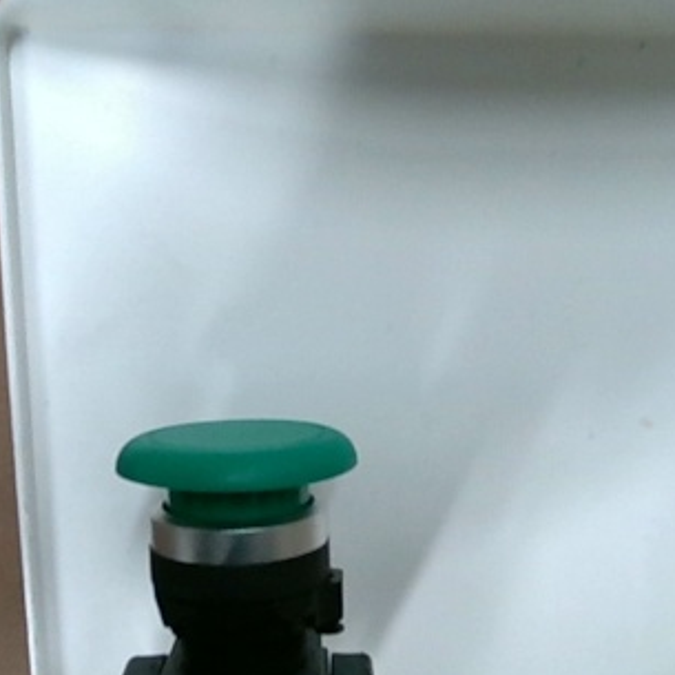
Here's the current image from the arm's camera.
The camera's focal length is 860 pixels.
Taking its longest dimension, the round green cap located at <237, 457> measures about 32 mm.
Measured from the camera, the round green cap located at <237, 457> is 121 mm away.
